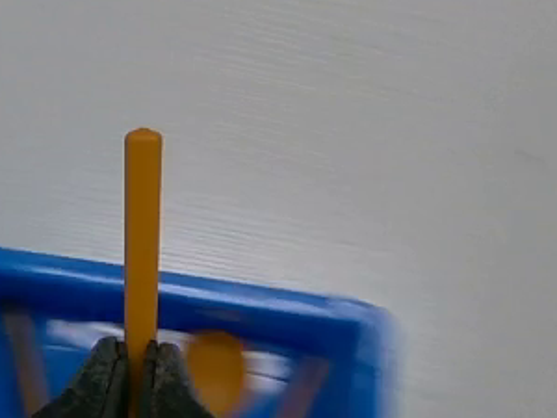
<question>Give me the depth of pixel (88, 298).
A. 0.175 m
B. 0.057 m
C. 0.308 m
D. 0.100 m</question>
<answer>C</answer>
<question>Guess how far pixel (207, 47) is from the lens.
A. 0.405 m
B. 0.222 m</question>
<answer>A</answer>
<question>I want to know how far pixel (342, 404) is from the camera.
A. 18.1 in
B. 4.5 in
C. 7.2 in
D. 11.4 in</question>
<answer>D</answer>
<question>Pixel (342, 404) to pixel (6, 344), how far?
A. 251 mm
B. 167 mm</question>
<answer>B</answer>
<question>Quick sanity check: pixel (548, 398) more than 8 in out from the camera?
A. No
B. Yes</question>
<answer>B</answer>
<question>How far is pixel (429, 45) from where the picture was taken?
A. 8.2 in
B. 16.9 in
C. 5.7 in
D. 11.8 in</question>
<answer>B</answer>
